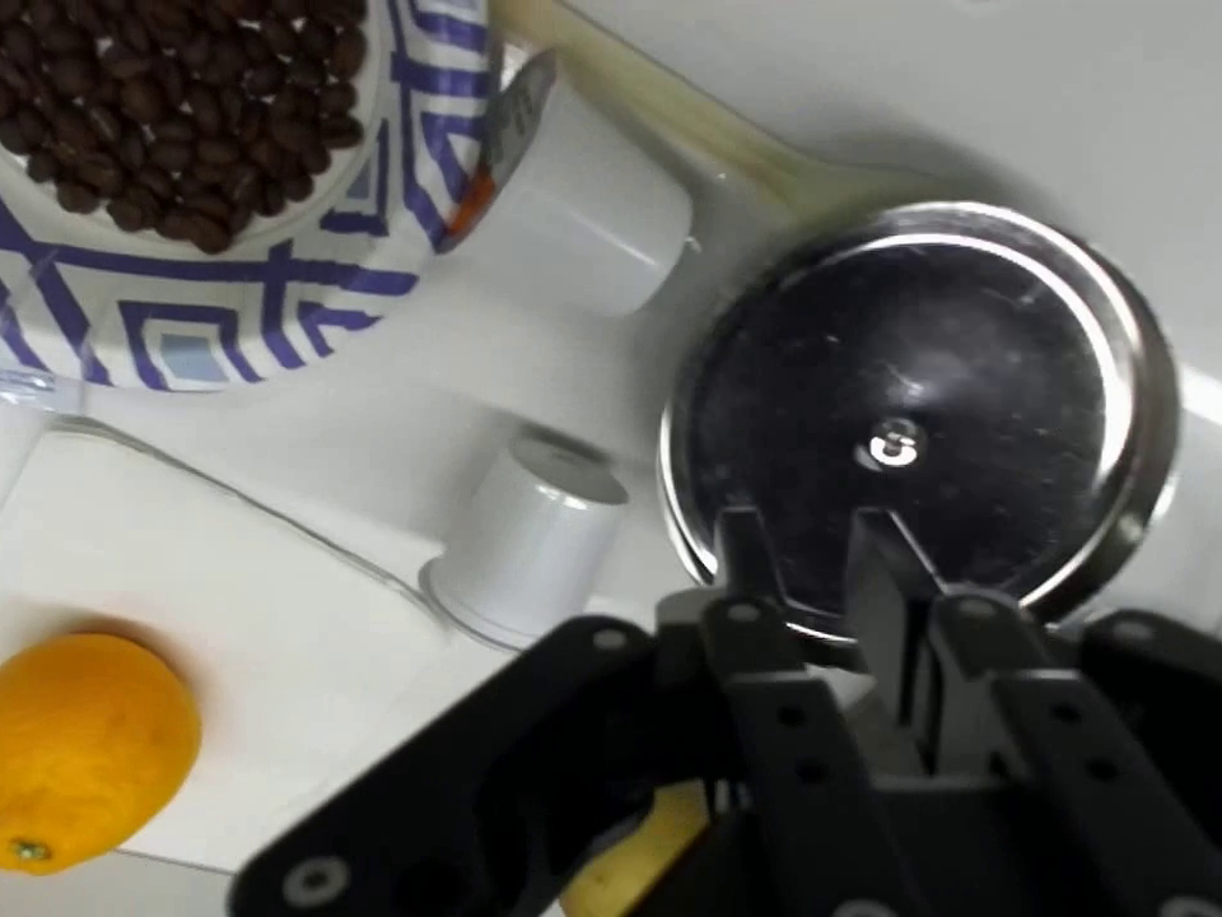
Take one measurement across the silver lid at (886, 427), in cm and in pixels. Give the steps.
Real size ≈ 12.7 cm
Opposite edges: (657, 467), (1179, 378)
Size in the image = sqrt((1179 - 657)^2 + (467 - 378)^2) = 530 px
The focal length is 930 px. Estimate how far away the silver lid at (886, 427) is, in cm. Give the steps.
Depth = focal length * real size / size in the image = 930 * 12.7 / 530 = 22.3 cm
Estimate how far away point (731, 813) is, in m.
0.093
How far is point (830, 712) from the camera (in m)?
0.099
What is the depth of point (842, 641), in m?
0.264
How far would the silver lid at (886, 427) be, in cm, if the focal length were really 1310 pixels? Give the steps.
Depth = focal length * real size / size in the image = 1310 * 12.7 / 530 = 31.4 cm
